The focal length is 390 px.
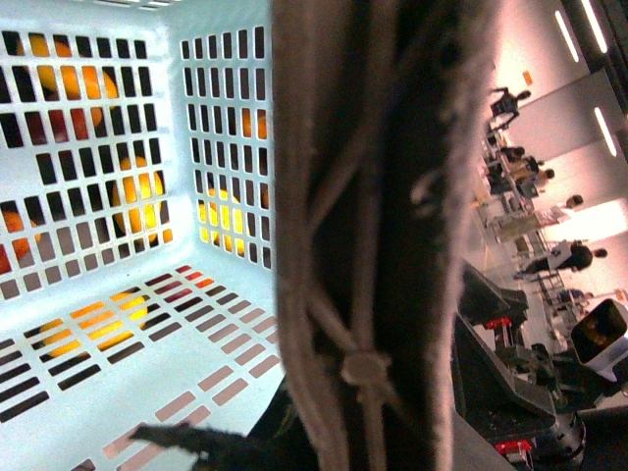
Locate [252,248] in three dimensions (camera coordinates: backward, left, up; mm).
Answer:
(-322, 50, -6)

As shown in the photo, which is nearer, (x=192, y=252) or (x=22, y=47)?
(x=22, y=47)

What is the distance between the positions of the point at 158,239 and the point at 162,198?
3.6cm

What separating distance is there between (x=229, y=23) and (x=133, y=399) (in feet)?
0.82

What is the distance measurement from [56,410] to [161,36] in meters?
0.26

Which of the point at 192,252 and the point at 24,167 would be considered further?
the point at 192,252

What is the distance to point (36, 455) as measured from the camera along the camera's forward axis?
0.21 meters

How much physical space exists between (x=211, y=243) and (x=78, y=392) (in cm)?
15.1

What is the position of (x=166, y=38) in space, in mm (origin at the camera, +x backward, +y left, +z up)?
(-289, 110, 151)

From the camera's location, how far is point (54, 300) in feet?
0.95

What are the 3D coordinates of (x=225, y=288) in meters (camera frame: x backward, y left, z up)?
(-0.325, 0.073, -0.040)

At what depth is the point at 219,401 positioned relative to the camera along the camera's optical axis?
238 millimetres

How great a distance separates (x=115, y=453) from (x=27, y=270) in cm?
14.7

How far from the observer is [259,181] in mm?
292

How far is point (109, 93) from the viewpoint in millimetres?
277

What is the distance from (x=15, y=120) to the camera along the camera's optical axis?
242mm

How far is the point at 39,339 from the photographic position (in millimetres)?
272

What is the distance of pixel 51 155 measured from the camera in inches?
10.29

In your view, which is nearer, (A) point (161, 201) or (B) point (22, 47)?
(B) point (22, 47)

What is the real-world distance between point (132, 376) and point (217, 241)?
0.13 metres

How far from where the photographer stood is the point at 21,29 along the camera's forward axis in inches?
9.13
